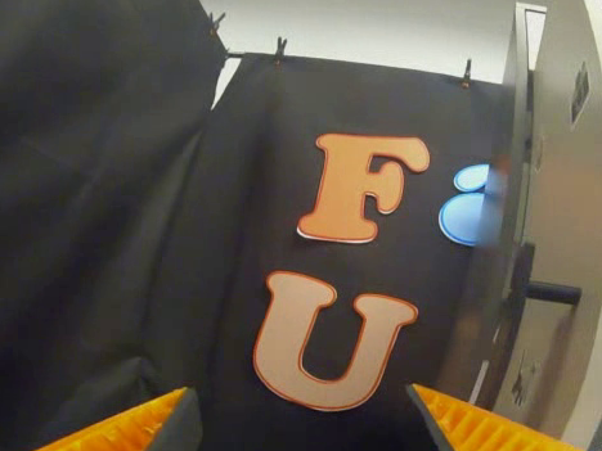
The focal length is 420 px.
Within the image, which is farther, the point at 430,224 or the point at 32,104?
the point at 430,224

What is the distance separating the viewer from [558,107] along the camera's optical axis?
0.269m

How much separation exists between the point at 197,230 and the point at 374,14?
4.367ft

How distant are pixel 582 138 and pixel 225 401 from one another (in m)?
0.867

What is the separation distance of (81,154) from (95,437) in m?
0.609

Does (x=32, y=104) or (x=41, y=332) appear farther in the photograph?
(x=41, y=332)

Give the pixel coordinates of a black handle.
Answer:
(543, 294)

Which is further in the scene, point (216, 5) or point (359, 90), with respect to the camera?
point (216, 5)

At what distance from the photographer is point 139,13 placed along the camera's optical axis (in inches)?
24.91

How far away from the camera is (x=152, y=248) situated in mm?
800

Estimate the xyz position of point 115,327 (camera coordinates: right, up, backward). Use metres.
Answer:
(-0.358, -0.230, -0.719)

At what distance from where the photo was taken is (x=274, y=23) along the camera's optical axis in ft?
5.334

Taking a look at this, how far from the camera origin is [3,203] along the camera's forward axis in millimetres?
456

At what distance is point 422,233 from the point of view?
0.830m

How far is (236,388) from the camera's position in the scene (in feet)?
2.708

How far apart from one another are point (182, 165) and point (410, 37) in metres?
1.145

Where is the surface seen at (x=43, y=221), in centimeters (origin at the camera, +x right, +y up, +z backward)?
(-39.0, -0.1, -53.6)

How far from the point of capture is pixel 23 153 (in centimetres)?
47.4
